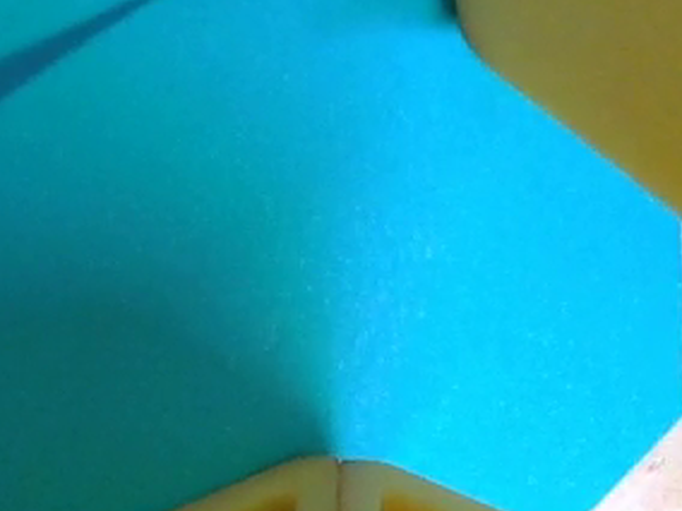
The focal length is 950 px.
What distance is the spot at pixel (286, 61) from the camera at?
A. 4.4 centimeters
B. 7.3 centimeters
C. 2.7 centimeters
B.
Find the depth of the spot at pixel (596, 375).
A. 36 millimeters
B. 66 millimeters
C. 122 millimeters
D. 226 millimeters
C.
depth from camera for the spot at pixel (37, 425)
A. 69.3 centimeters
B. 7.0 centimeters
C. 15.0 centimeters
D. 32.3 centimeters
B.
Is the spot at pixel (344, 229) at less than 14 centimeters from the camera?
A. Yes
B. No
A.
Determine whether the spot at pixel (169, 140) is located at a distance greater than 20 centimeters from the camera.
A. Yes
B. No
B.
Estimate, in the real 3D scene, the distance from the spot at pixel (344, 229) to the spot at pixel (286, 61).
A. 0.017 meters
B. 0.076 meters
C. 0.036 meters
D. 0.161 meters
A.
